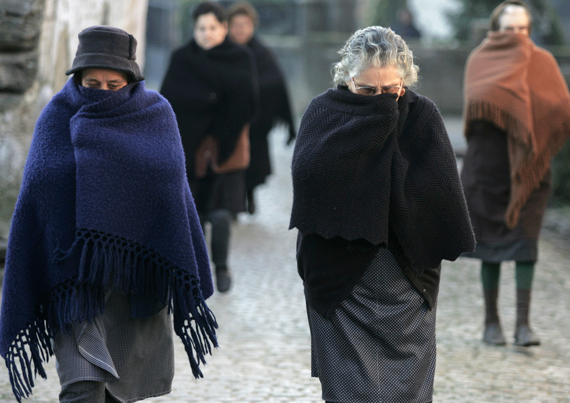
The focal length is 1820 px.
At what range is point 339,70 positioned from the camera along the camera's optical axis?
6.42 m

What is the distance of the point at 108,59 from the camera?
21.0ft

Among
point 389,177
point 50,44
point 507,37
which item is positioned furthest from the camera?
point 50,44

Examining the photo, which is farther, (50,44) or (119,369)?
(50,44)

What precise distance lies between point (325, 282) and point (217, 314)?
6072mm

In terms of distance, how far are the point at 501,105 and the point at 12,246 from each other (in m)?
5.02

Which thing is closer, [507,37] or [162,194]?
[162,194]

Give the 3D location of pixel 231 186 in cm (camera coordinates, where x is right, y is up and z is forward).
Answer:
(-39, 11, 1319)

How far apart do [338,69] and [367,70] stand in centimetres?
27

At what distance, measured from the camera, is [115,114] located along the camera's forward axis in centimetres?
639

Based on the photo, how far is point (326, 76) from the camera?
38625mm

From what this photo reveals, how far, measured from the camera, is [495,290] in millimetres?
11258

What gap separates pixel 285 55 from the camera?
4250 cm

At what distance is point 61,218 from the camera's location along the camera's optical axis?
621cm

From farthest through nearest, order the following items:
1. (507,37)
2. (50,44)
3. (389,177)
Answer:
1. (50,44)
2. (507,37)
3. (389,177)

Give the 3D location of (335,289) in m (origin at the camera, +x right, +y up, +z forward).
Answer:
(0.17, -0.30, 6.26)

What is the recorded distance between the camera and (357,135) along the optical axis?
6105 millimetres

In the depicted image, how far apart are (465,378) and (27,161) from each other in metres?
4.07

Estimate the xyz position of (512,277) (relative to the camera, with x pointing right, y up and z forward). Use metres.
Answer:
(1.93, -0.65, 15.41)

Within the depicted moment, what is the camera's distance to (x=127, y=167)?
6.30 meters

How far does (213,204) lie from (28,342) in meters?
6.69

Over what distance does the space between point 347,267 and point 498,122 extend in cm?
464

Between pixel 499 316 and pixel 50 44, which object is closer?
pixel 499 316
